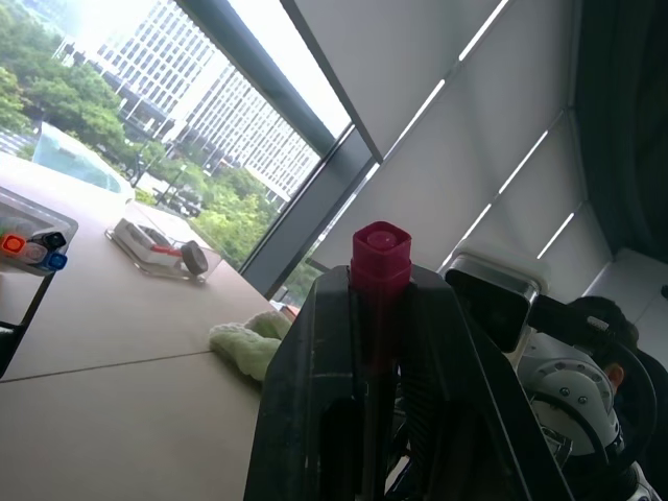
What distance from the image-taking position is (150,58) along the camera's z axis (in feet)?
4.188

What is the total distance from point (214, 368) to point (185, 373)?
1.81 inches

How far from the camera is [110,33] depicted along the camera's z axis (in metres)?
1.182

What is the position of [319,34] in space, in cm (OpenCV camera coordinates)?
(-4.1, -63.5, 118.5)

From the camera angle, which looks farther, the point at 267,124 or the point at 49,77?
the point at 267,124

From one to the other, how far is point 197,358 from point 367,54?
3.907ft

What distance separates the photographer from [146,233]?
21.81 inches

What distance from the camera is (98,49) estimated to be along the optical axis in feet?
3.883

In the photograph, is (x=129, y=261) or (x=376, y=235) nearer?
(x=376, y=235)

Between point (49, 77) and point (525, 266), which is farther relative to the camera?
point (49, 77)

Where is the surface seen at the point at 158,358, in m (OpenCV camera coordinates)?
(-0.160, 0.095, 0.373)

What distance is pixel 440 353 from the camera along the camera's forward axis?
2.55 inches

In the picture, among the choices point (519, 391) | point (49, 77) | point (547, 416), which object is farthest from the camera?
point (49, 77)

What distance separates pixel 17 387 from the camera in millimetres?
243

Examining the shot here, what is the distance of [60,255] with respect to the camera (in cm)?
24.3

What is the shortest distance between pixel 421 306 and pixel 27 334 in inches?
12.37

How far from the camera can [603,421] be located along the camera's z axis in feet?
0.701

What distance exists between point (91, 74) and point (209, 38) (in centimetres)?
38.6

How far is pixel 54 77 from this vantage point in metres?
1.163

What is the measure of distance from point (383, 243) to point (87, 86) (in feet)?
4.755

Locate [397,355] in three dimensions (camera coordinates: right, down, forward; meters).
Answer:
(0.013, 0.021, 0.087)

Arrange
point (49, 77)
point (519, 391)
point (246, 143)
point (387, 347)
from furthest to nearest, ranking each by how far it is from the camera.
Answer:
point (246, 143), point (49, 77), point (387, 347), point (519, 391)

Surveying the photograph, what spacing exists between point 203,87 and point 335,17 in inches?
20.32
